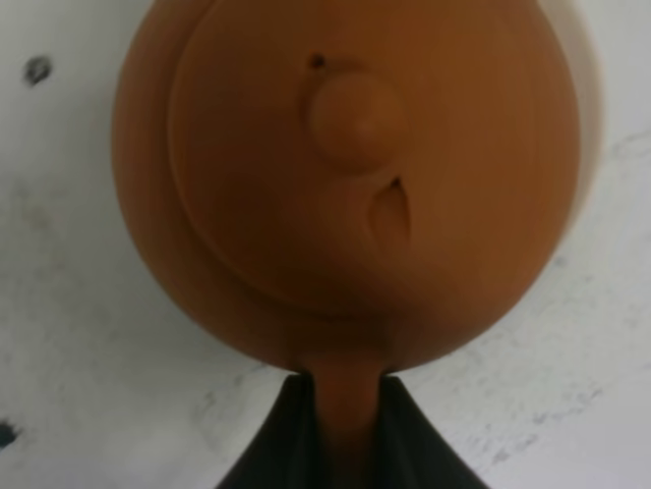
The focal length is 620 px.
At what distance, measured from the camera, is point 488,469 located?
169 millimetres

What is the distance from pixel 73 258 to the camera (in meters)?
0.170

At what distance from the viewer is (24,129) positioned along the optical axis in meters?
0.171

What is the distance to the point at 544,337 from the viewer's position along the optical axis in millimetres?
169

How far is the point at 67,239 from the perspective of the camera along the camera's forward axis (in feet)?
0.558

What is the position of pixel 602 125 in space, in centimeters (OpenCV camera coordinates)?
(7.5, -3.1, 16.8)

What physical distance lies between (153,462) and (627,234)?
0.465 feet

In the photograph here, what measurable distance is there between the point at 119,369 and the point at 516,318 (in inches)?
4.28

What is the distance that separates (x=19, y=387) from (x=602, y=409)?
0.158m

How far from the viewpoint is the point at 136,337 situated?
169 mm

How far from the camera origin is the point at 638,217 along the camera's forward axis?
0.168 m

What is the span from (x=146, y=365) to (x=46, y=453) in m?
0.037

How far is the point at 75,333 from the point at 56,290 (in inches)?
0.50

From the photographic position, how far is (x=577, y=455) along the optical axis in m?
0.168

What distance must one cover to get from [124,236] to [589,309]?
0.417ft

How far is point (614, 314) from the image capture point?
0.551 ft

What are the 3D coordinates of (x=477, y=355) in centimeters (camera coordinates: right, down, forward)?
(4.2, 3.1, 16.9)

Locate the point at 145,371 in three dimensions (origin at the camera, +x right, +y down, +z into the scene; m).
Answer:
(-0.049, 0.035, 0.169)
